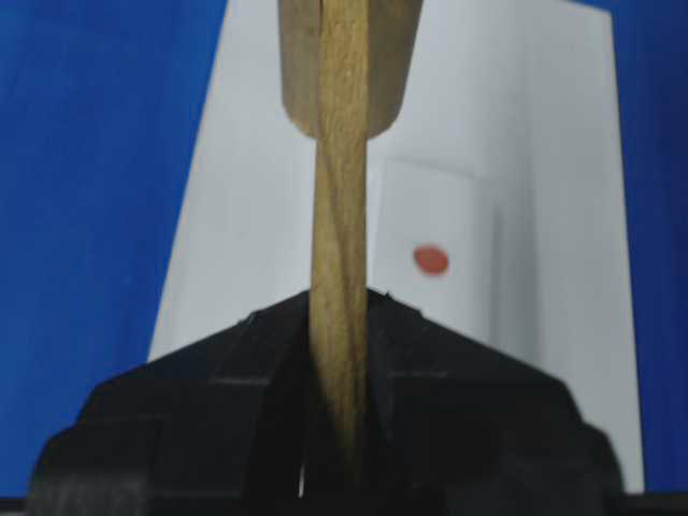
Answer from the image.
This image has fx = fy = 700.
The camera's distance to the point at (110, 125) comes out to 33.4 cm.
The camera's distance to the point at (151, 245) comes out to 31.7 cm.
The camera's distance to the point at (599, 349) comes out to 33.8 cm.
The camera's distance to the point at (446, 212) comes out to 34.3 cm.
